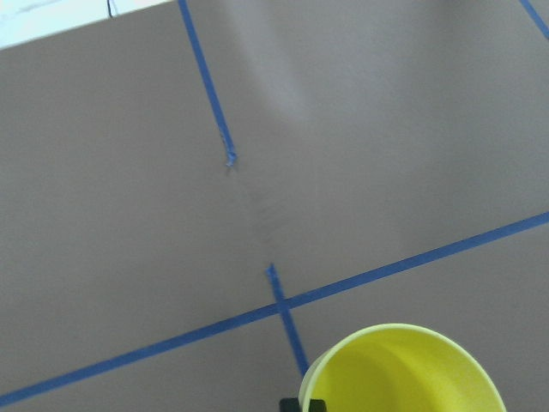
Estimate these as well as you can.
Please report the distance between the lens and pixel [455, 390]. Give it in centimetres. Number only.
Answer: 19.6
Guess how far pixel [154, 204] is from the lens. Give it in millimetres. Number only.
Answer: 450
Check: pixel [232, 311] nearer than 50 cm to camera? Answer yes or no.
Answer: Yes
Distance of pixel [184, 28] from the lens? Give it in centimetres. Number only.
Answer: 52.2
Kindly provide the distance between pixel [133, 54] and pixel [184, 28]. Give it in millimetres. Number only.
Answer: 75
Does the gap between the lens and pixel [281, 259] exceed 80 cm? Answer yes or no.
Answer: No
